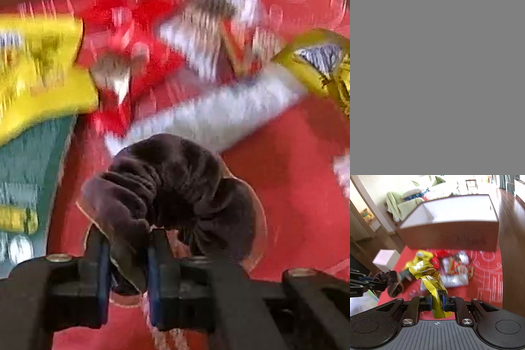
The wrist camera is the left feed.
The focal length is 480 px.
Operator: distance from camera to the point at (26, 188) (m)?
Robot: Maybe 0.245 meters.
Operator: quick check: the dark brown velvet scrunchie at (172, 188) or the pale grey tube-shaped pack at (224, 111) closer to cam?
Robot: That would be the dark brown velvet scrunchie.
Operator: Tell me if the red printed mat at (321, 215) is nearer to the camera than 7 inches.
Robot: No
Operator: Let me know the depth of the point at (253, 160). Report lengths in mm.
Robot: The point at (253, 160) sits about 315 millimeters away.
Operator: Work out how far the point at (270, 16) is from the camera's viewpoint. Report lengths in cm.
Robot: It's 36.1 centimeters away.
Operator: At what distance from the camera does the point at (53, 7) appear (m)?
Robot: Maybe 0.326 meters.
